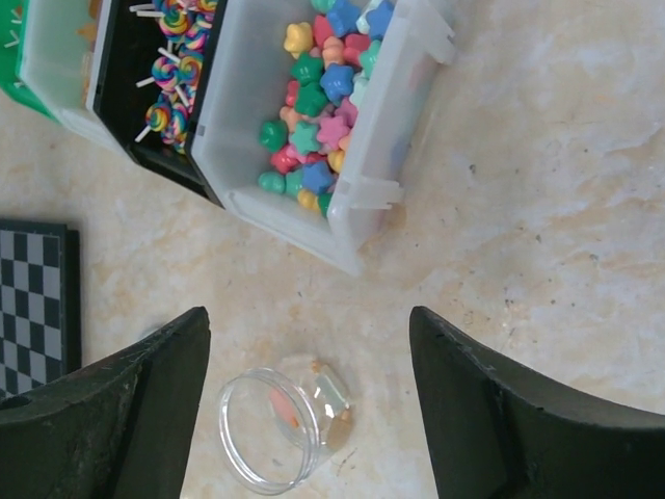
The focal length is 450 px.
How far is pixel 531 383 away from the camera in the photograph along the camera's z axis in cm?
8.6

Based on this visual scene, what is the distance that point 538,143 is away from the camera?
25.9 cm

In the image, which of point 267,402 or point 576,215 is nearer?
point 576,215

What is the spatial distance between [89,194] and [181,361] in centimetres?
45.2

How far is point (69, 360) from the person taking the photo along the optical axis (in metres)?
0.504

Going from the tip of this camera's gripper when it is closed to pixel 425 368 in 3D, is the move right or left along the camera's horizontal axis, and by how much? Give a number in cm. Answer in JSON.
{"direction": "right", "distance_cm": 3.4}

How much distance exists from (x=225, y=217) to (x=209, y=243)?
31 mm

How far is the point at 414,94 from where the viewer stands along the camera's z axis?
0.271m

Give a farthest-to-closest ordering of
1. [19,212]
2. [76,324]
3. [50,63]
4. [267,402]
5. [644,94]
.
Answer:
[19,212] → [76,324] → [50,63] → [267,402] → [644,94]

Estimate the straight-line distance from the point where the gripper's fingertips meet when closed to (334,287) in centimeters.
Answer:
18.6

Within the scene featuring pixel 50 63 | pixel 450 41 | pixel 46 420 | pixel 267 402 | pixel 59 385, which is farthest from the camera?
pixel 50 63

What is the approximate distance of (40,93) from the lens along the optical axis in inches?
16.32

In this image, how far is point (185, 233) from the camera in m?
0.414

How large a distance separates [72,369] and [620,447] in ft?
1.899

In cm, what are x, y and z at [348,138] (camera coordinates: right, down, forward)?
(1.0, -7.1, 28.8)

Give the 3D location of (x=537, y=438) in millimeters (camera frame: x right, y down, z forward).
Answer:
(29, 27, 65)

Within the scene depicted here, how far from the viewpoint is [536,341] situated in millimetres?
265

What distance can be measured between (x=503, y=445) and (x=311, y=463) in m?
0.276

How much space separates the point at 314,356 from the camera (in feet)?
1.139

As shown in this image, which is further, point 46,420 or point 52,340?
point 52,340

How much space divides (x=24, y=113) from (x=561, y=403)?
67.4cm

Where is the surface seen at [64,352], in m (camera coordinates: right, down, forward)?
(-0.306, 0.118, 0.501)

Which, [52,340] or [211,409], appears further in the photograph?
[52,340]

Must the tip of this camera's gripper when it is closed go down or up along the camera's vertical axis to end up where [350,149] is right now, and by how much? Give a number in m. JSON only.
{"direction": "up", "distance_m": 0.073}

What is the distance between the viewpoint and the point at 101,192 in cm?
47.9

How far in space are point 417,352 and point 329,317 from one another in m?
0.203

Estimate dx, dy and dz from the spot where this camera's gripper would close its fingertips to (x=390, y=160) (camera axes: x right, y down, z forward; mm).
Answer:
(44, -77, 134)
